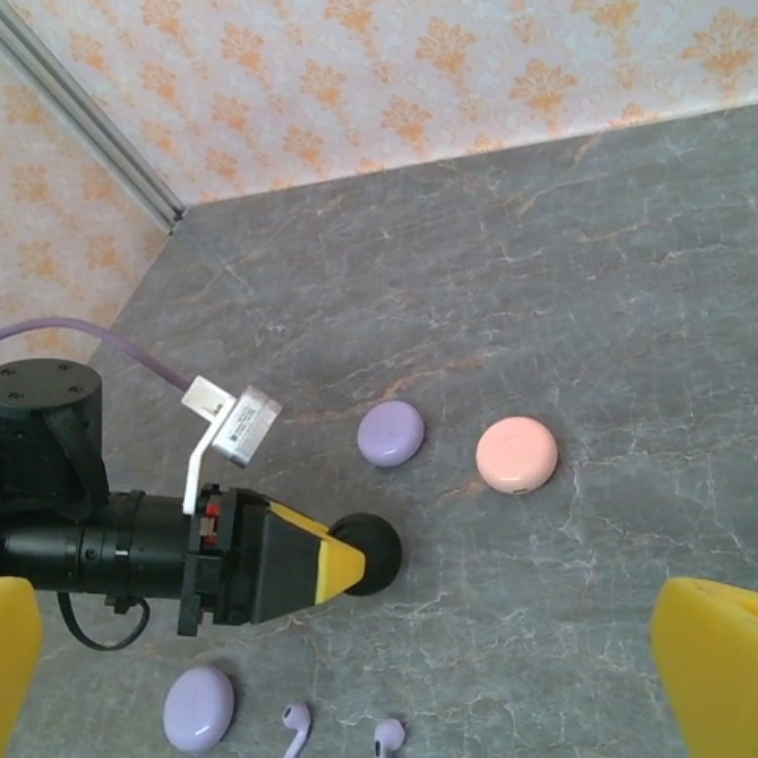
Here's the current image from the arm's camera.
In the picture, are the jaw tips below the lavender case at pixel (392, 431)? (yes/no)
yes

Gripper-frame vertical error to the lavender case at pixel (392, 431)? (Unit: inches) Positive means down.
6.0

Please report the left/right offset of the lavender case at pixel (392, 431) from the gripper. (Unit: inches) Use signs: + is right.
1.3

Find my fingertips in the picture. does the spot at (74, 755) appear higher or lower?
lower

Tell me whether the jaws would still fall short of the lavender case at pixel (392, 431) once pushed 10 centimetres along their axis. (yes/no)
yes

